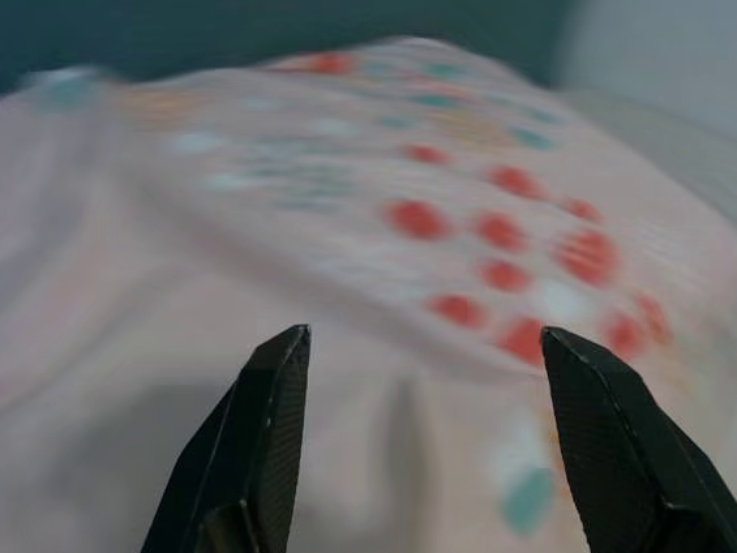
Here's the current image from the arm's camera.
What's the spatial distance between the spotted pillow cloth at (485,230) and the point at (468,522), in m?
approximately 0.137 metres
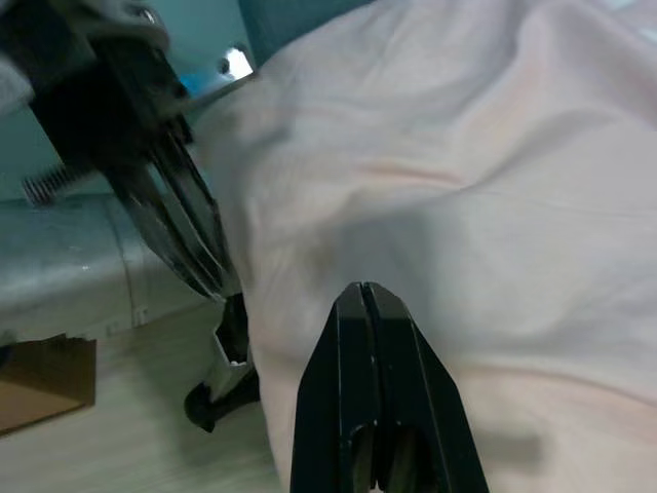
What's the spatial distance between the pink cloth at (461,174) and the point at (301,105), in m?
approximately 0.108 metres
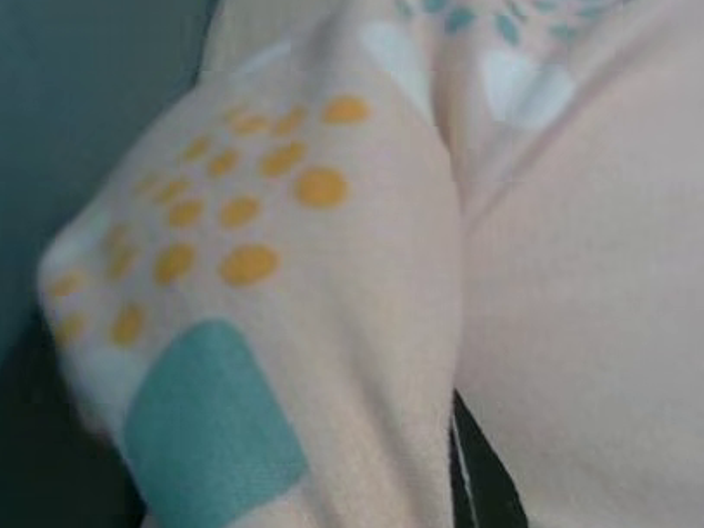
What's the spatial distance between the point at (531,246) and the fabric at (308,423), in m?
approximately 0.060 metres
